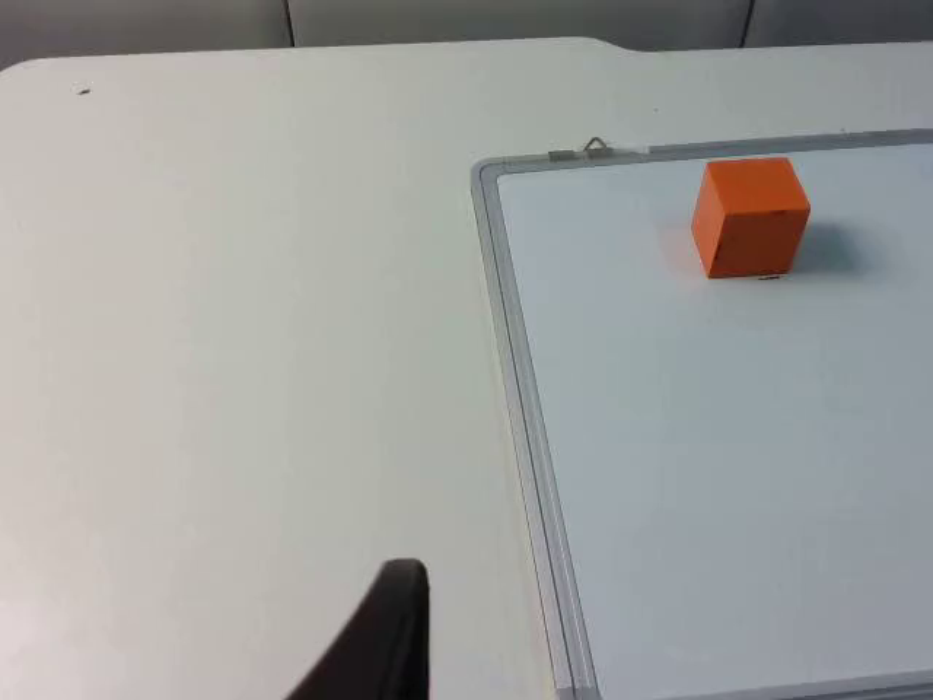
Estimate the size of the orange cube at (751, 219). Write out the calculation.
Physical size ~ 6.7 cm
Opposite edges: (748, 159), (754, 274)
Apparent size = sqrt((754 - 748)**2 + (274 - 159)**2) = 115 px
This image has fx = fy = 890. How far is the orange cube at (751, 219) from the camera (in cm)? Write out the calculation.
Distance from the camera = focal length * physical size / apparent size = 890 * 6.7 / 115 = 51.9 cm
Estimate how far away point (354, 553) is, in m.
0.43
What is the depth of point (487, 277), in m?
0.55
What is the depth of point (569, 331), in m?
0.52
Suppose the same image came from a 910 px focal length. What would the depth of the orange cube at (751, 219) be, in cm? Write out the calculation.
Distance from the camera = focal length * physical size / apparent size = 910 * 6.7 / 115 = 53.0 cm
